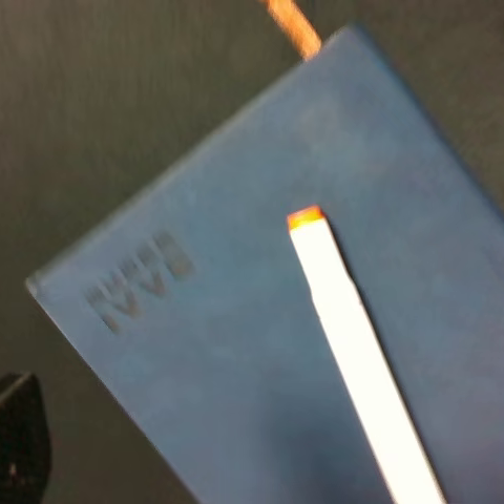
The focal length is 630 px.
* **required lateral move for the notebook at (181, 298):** left
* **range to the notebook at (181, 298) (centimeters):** 23.9
